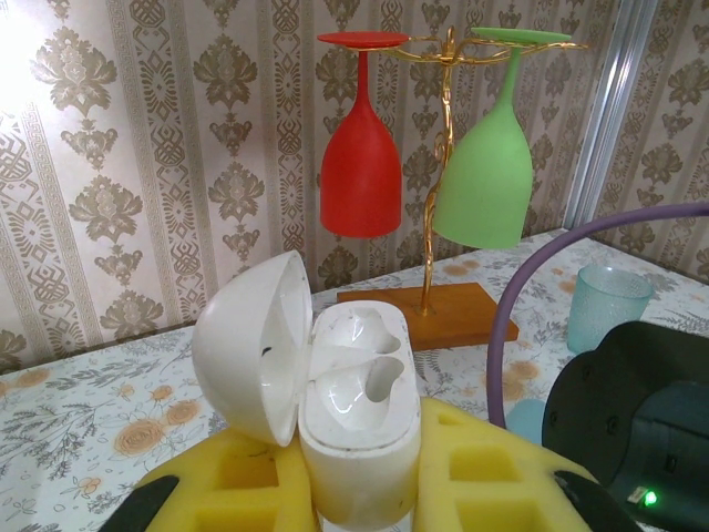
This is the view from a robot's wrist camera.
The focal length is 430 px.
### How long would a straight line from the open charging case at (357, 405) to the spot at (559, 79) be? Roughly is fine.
83 centimeters

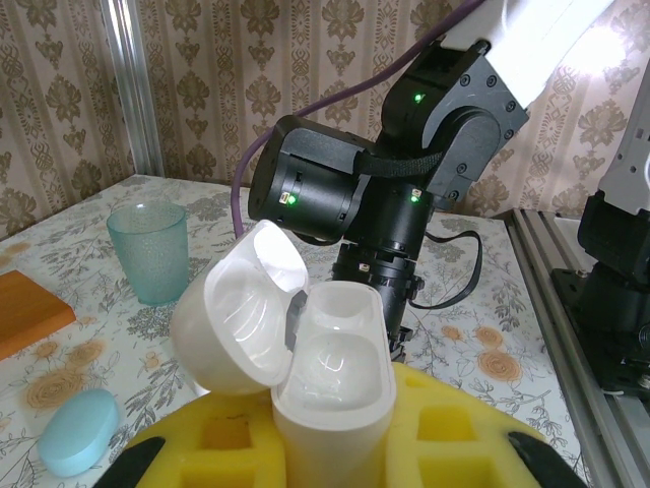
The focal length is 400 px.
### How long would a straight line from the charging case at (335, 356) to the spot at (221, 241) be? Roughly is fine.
52 centimeters

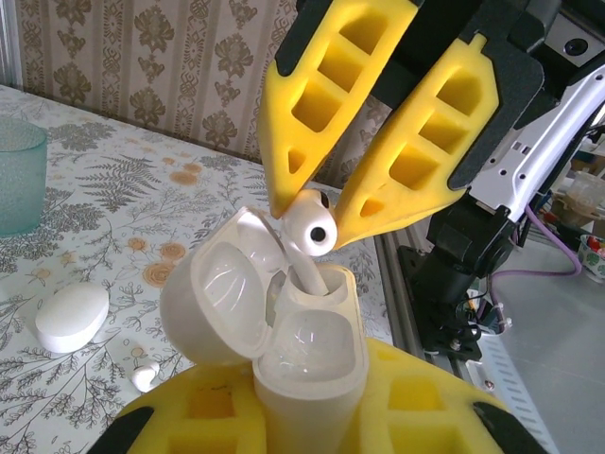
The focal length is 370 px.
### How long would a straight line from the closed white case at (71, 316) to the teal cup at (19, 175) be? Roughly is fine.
14 centimeters

